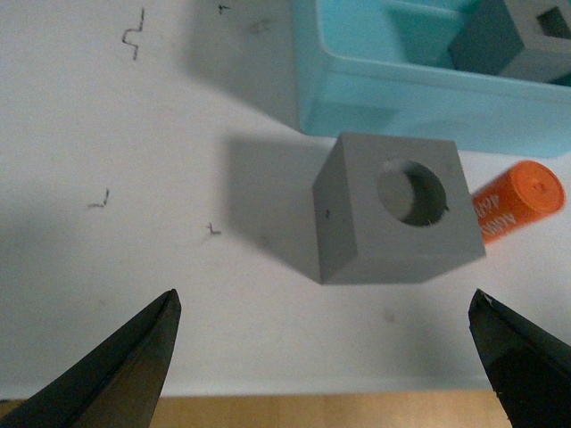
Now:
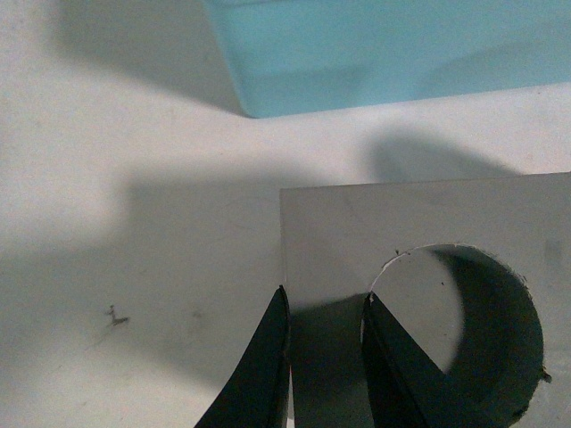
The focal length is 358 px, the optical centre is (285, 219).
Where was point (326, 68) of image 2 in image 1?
[361, 111]
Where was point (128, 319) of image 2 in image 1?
[221, 232]
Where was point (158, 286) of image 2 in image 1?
[241, 216]
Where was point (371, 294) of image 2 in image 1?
on the gripper
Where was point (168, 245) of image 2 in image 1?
[249, 194]
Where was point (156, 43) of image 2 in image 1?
[249, 79]
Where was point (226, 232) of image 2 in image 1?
[285, 193]
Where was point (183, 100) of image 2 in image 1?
[264, 115]
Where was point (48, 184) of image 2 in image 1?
[176, 145]
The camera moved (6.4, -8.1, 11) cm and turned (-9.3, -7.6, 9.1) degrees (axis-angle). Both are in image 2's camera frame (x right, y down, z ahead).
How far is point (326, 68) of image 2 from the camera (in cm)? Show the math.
In image 1: (361, 111)
Lens distortion: small
With the camera's turn undone = (361, 111) rotated by (9.3, 7.6, -9.1) degrees = (394, 22)
Parallax in x = 394 - 326 = 68 px
Pixels from centre = 394 - 285 = 109 px
Depth = (focal length * move right - pixels from centre * move ahead) / parallax = (358 * 6.4 - 109 * 11) / 68 = (2291.2 - 1199) / 68 = 1092.2 / 68 = 16.1 cm
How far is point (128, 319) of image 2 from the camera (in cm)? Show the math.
In image 1: (221, 232)
Lens distortion: small
With the camera's turn undone = (221, 232) rotated by (9.3, 7.6, -9.1) degrees = (267, 180)
Parallax in x = 267 - 128 = 139 px
Pixels from centre = 267 - 285 = -18 px
Depth = (focal length * move right - pixels from centre * move ahead) / parallax = (358 * 6.4 - (-18) * 11) / 139 = (2291.2 - (-198)) / 139 = 2489.2 / 139 = 17.9 cm
